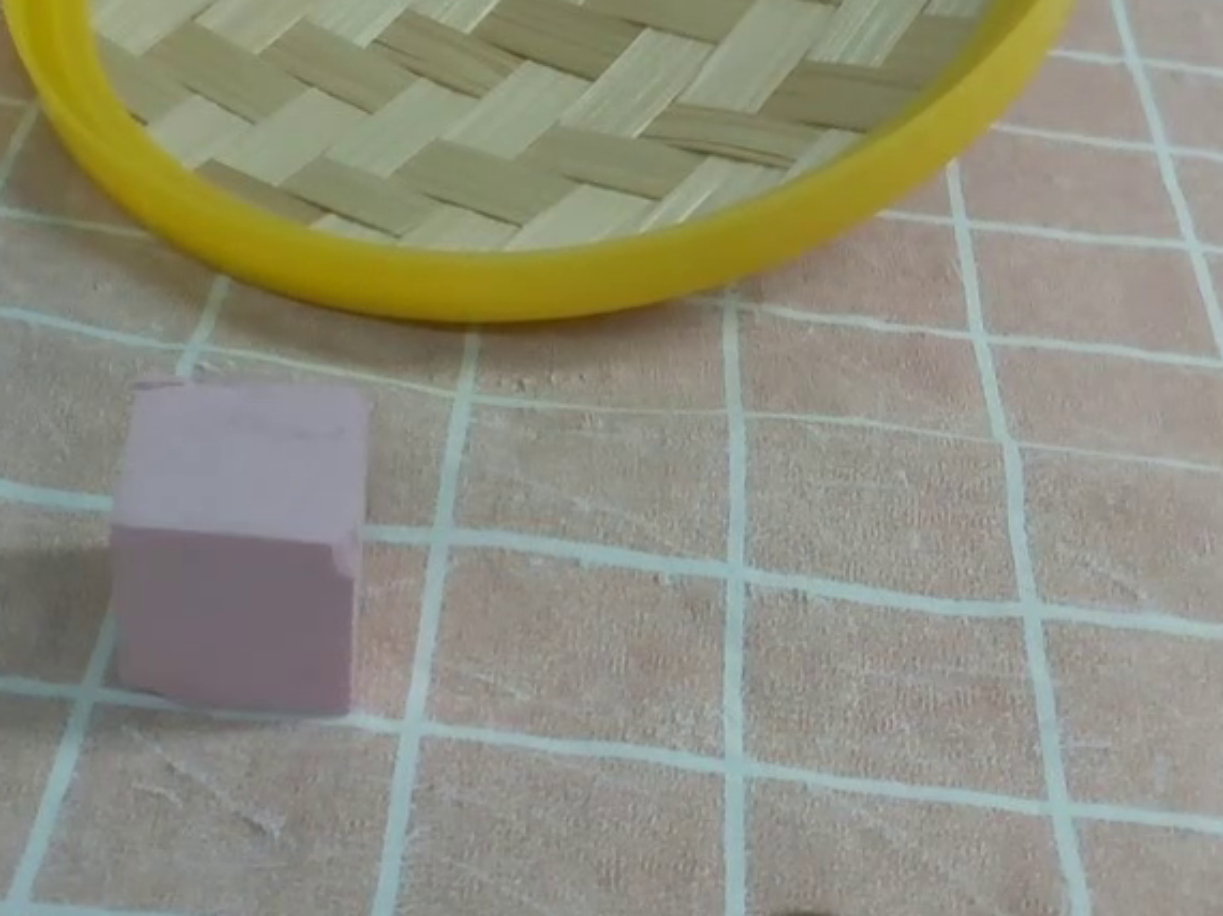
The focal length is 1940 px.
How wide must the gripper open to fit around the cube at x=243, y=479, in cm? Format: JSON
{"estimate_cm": 3.3}
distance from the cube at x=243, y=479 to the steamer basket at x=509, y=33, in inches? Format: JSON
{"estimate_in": 6.9}
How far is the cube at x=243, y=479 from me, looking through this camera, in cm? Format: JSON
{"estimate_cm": 27.0}
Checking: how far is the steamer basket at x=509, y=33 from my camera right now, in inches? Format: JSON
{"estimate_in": 16.1}
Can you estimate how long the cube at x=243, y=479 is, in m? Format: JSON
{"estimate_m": 0.048}
